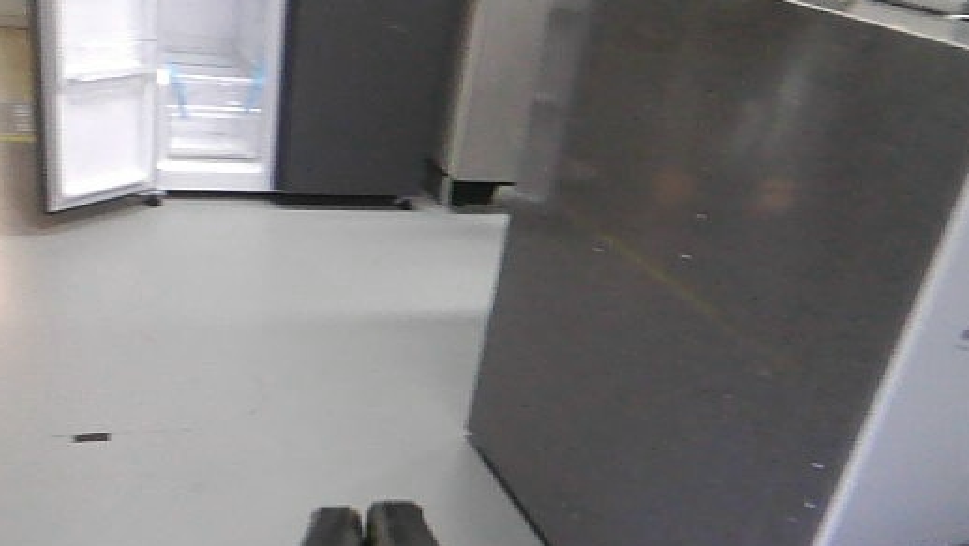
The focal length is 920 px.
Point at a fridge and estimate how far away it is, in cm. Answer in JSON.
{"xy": [218, 57], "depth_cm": 307.5}
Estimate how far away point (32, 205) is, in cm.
262.5
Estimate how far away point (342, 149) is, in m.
2.827
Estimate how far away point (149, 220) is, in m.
2.625
